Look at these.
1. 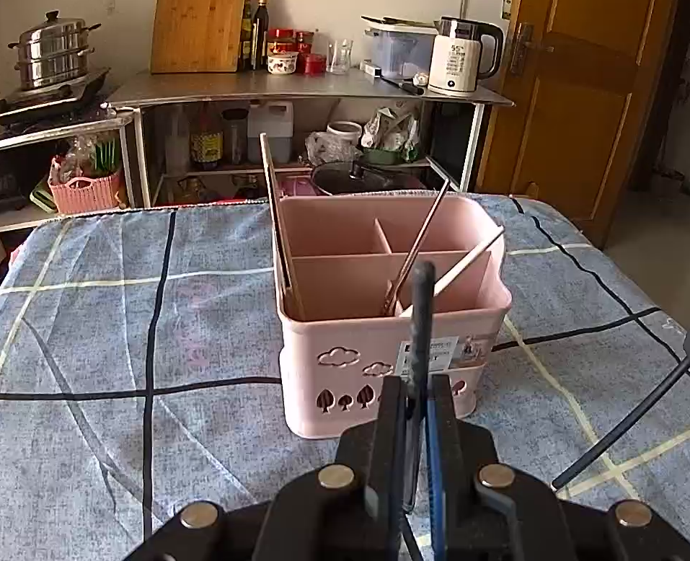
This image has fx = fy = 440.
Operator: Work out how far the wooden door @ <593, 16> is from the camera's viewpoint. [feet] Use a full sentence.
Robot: The wooden door @ <593, 16> has a depth from the camera of 3.9 ft.
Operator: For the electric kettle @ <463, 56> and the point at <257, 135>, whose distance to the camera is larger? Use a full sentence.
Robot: Of the electric kettle @ <463, 56> and the point at <257, 135>, the one with the larger depth is the point at <257, 135>.
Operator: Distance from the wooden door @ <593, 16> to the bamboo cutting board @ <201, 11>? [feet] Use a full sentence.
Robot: distance from the bamboo cutting board @ <201, 11> to the wooden door @ <593, 16> is roughly 4.5 ft
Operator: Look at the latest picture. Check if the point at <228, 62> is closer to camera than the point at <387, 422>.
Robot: no
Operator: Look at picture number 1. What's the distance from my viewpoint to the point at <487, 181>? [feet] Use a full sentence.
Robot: Along the camera's viewing axis, the point at <487, 181> is 5.0 ft out.
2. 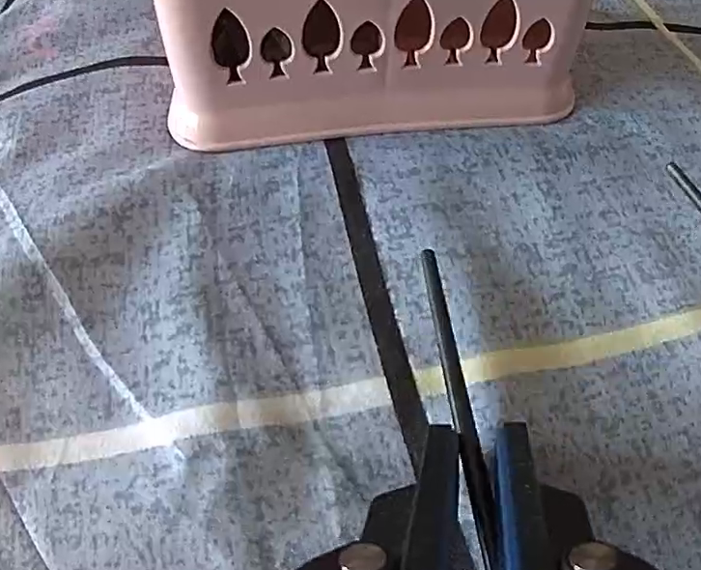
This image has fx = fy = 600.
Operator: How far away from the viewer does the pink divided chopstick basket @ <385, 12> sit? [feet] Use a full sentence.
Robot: Seen from the camera, the pink divided chopstick basket @ <385, 12> lies at a depth of 0.5 ft.
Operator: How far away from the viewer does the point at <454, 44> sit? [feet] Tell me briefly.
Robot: The depth of the point at <454, 44> is 0.6 ft.
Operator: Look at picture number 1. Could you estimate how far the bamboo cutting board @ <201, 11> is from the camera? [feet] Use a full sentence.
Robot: In camera coordinates, the bamboo cutting board @ <201, 11> has a depth of 4.0 ft.
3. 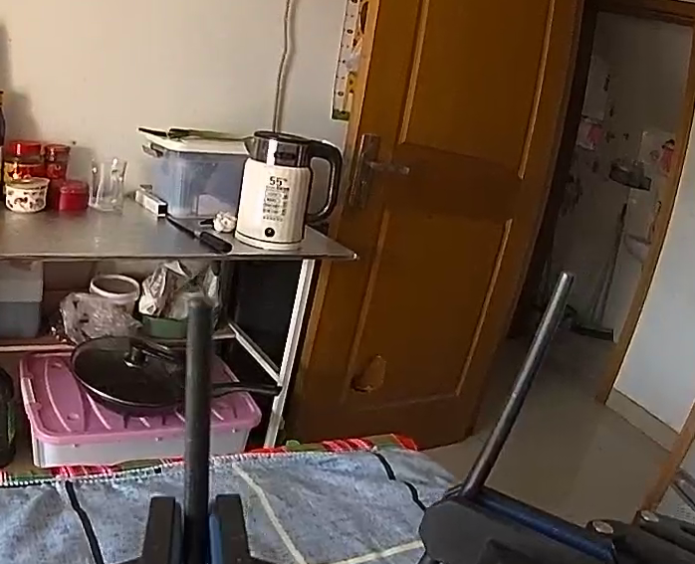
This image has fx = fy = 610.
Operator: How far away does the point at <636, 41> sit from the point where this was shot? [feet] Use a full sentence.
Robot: Looking through the camera, the point at <636, 41> is about 9.9 ft away.
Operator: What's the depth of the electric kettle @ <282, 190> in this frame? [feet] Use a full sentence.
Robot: The camera is separated from the electric kettle @ <282, 190> by 4.1 ft.
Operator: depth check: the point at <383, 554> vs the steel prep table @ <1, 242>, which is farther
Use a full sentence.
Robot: Of the pair the point at <383, 554> and the steel prep table @ <1, 242>, the one farther out is the steel prep table @ <1, 242>.
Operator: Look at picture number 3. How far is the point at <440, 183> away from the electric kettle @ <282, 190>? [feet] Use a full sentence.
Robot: distance from the point at <440, 183> to the electric kettle @ <282, 190> is roughly 1.8 ft
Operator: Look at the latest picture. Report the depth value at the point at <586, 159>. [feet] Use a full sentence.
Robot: The z-distance from the camera to the point at <586, 159> is 11.5 ft.
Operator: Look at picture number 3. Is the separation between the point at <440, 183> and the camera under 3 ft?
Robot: no
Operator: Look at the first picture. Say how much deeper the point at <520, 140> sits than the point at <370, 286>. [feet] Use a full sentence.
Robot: With the point at <370, 286> set to zero depth, the point at <520, 140> sits at 3.8 ft.
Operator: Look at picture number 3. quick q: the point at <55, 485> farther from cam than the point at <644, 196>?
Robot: no
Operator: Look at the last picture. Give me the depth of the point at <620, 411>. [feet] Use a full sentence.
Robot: The camera is separated from the point at <620, 411> by 9.3 ft.
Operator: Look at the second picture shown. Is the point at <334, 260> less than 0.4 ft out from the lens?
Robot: no
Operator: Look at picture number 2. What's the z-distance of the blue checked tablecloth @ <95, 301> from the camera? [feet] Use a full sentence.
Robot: The camera sees the blue checked tablecloth @ <95, 301> at a depth of 0.5 ft.
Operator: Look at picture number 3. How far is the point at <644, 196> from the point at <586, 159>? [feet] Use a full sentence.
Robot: The point at <644, 196> and the point at <586, 159> sit about 2.1 ft from each other.
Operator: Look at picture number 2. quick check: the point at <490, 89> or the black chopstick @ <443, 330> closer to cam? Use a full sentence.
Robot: Looking at the point at <490, 89> and the black chopstick @ <443, 330>, the camera sits closer to the black chopstick @ <443, 330>.
